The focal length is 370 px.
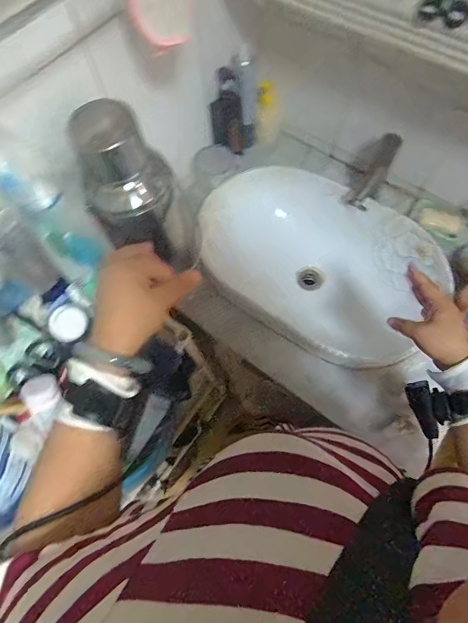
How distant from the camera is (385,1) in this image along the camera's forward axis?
535mm

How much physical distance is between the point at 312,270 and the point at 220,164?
0.353 m

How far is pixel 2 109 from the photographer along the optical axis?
483 mm

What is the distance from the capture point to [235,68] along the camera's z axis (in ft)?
2.814

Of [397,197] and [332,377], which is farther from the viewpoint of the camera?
[397,197]

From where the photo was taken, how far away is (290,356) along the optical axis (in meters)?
0.778

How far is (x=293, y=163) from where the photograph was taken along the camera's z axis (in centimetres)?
110.9

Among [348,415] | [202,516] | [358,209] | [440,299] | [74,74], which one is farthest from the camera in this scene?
[358,209]

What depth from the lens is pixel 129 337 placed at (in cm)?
37.2

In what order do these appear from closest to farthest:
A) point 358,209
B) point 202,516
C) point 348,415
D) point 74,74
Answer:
1. point 202,516
2. point 74,74
3. point 348,415
4. point 358,209

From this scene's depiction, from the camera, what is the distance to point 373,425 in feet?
2.337

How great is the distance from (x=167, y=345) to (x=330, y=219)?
52.2 cm

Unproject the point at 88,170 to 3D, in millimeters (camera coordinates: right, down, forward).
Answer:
(-225, -219, 575)

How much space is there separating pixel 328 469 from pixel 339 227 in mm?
749

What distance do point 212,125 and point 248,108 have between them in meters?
0.116

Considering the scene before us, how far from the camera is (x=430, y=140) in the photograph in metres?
0.884

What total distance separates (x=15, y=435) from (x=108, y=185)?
41.4 cm

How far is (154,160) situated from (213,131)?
374 millimetres

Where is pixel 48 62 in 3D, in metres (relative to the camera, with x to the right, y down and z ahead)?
(-0.267, -0.359, 0.534)

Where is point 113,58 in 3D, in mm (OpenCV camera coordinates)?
(-199, -417, 610)

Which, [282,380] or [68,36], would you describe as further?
[282,380]

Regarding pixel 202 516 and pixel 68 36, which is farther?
pixel 68 36

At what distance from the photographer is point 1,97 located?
492mm
